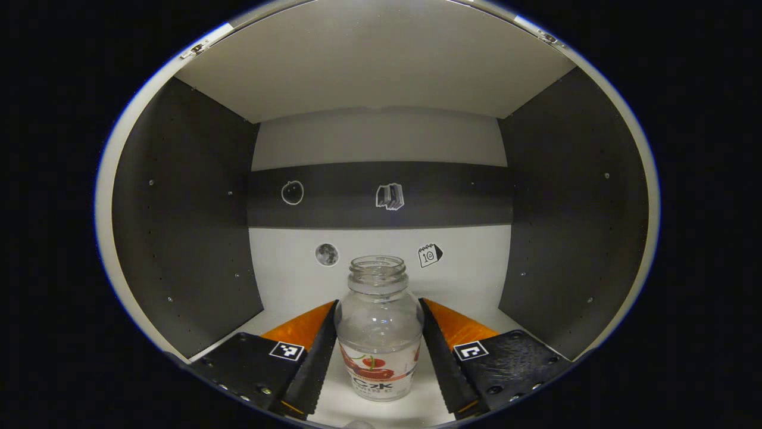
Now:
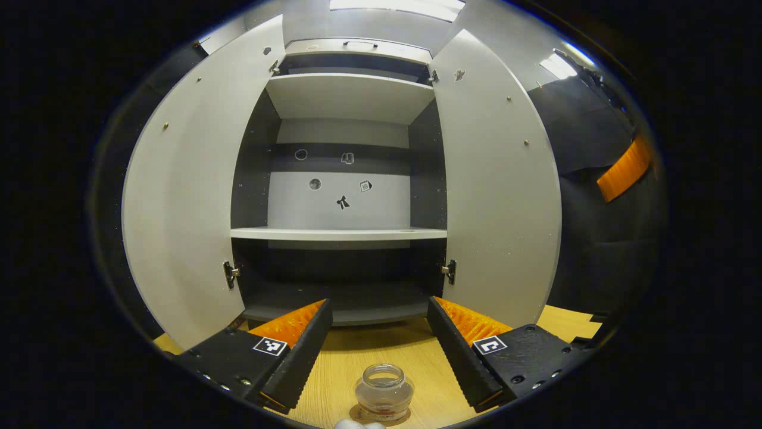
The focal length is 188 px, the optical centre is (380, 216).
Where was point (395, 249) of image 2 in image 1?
hidden
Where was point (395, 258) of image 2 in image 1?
hidden
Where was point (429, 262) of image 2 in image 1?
hidden
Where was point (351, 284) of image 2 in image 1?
hidden
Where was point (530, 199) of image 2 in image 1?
out of view
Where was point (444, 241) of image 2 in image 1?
hidden
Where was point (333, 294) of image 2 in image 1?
hidden
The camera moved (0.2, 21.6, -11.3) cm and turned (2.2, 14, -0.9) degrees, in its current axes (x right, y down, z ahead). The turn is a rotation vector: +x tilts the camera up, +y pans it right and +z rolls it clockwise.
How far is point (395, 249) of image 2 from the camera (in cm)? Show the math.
Match in image 1: hidden, so can't triangulate
Depth ≈ 59.2 cm
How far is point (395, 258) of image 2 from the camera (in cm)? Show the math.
Match in image 1: hidden, so can't triangulate
Depth ≈ 59.2 cm
